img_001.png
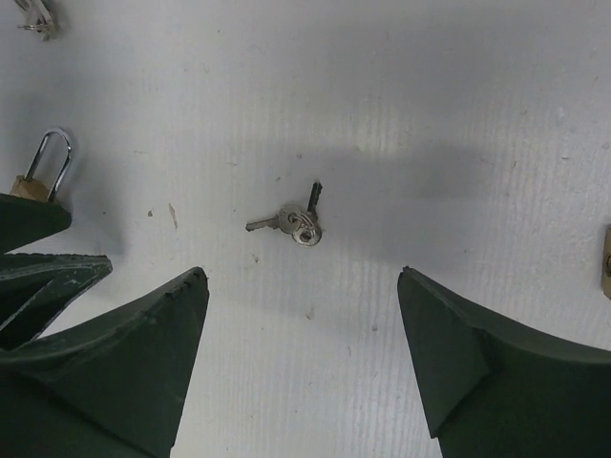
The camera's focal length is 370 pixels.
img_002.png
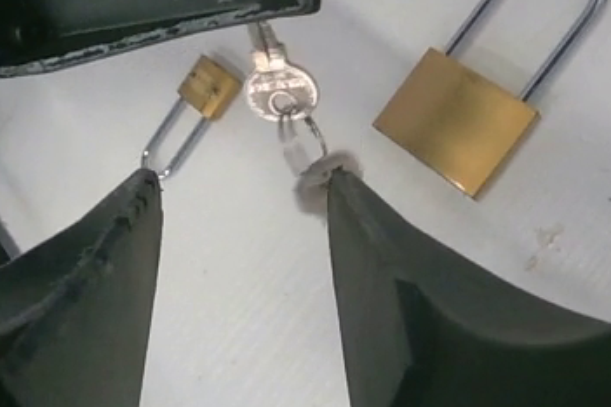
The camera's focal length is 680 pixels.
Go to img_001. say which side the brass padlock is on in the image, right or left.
left
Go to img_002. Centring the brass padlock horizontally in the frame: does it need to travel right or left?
left
